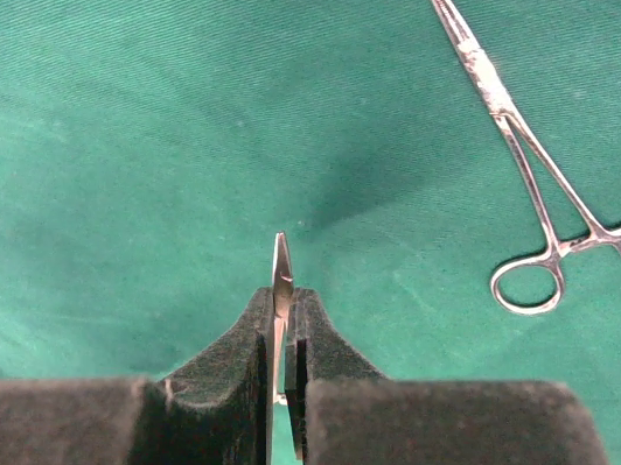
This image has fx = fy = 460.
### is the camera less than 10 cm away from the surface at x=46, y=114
No

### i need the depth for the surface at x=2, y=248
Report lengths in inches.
8.0 in

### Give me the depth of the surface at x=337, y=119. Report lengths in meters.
0.135 m

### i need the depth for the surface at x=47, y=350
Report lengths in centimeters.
26.2 cm

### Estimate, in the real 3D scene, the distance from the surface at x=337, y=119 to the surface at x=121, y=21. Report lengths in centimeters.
6.5 cm

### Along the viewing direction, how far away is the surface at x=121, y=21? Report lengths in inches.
5.0 in

